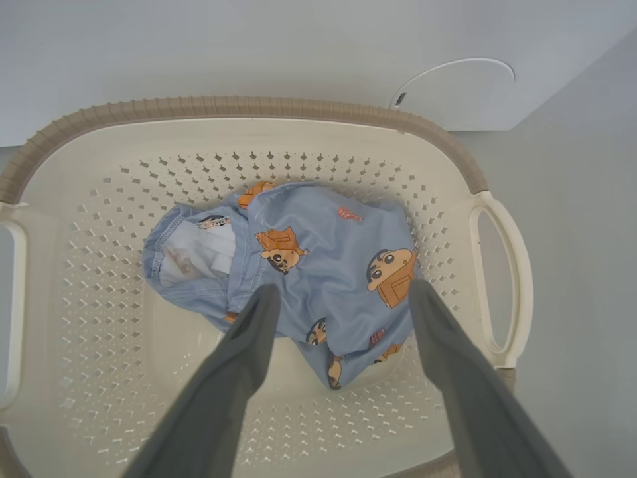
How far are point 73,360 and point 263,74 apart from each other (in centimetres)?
22.3

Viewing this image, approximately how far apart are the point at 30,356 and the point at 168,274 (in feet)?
0.37

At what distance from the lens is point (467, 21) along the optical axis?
0.19 metres

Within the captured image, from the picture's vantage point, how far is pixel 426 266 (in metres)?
0.27

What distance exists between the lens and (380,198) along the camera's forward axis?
28.5cm

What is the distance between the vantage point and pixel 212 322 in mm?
293

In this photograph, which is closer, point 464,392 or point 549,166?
point 464,392

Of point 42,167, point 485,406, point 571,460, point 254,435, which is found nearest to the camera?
point 485,406

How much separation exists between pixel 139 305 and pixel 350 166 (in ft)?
0.69

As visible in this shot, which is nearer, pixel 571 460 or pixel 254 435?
pixel 254 435

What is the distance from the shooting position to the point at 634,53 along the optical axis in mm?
403

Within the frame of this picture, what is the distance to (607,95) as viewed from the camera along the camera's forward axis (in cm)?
38.6

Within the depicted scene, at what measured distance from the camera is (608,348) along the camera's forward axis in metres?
0.33

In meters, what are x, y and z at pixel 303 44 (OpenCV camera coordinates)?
(-0.010, -0.121, 0.199)

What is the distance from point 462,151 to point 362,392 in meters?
0.22

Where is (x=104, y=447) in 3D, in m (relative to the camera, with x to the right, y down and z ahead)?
(-0.133, 0.130, 0.213)

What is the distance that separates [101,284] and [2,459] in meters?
0.11

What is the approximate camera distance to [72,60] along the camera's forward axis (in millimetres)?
197

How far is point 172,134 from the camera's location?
20.7cm

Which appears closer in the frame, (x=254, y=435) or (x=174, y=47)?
(x=174, y=47)

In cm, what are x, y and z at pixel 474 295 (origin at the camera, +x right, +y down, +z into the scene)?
(10.7, 3.9, 21.6)

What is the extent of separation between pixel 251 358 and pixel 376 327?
7.74 inches

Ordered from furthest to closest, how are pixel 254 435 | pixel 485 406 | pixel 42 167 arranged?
pixel 254 435, pixel 42 167, pixel 485 406
